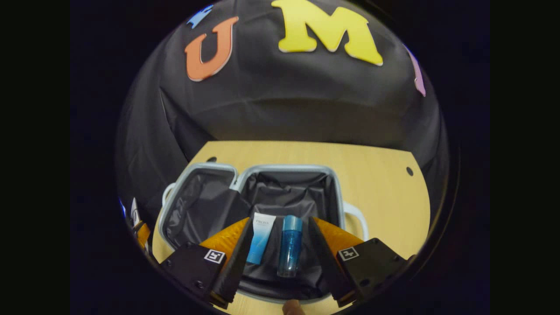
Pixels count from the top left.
Work out how far the point at (253, 161) is from the camera's viewpoint.
[A] 95.6 centimeters
[B] 45.1 centimeters
Answer:
B
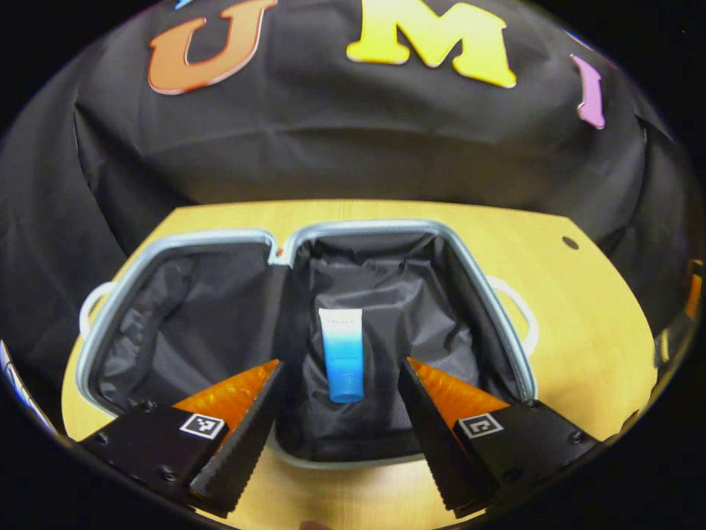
Work out how far the pale blue hard-shell suitcase located at (287, 249) is from the camera's viewpoint.
[A] 2.8 centimeters
[B] 27.3 centimeters
[C] 5.9 centimeters
[D] 12.7 centimeters
Answer:
B
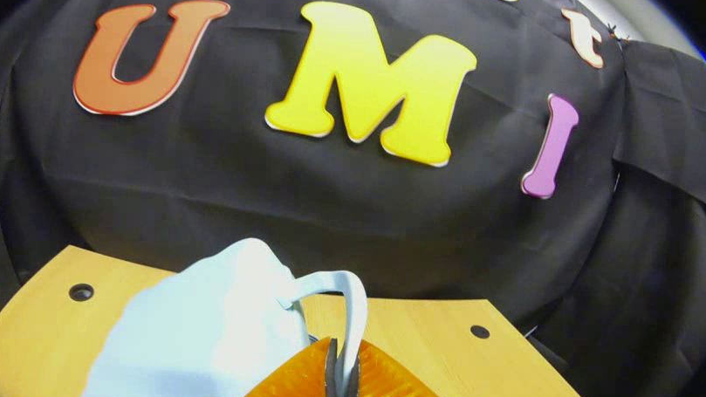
Work out how far the point at (567, 140) is from the camera's viewpoint.
[A] 30.3 centimeters
[B] 186.9 centimeters
[C] 55.6 centimeters
[D] 102.0 centimeters
Answer:
C
